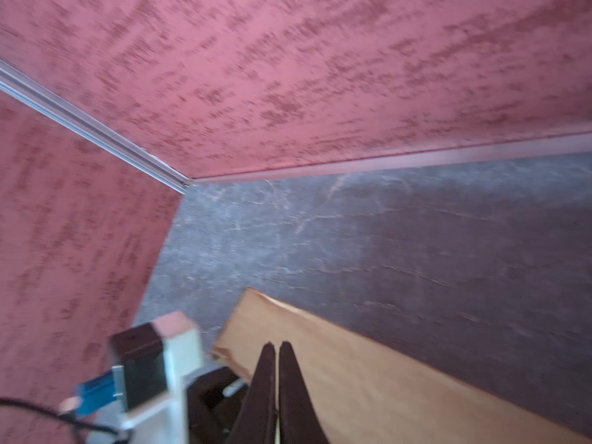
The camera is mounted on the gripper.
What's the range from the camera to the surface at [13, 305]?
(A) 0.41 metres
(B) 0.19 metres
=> (A)
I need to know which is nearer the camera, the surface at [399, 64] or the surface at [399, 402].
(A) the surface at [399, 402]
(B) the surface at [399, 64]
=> (A)
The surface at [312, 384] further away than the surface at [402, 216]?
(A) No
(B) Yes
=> (A)
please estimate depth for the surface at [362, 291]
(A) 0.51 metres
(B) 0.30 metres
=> (B)
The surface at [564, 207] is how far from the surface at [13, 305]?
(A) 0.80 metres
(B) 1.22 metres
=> (A)
